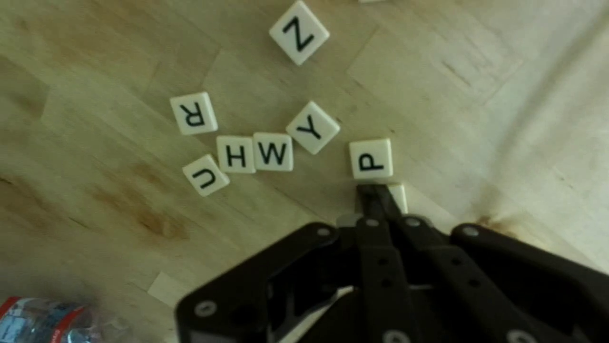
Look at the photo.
sensor-to-wooden table @ column 538, row 119 distance:
15.0 cm
viewer distance to the spot at column 428, row 125:
15.8 cm
the spot at column 366, row 59 range from camera:
15.0 cm
the spot at column 353, row 329 depth (from camera):
8.1 cm
greater camera distance (the spot at column 118, row 292, the spot at column 301, row 176):
the spot at column 118, row 292
the spot at column 66, row 23 camera distance:
16.2 cm
lens-to-spot at column 451, row 166 distance:
16.4 cm
the spot at column 428, row 125 ↔ the wooden table @ column 538, row 119 distance:
4.5 cm
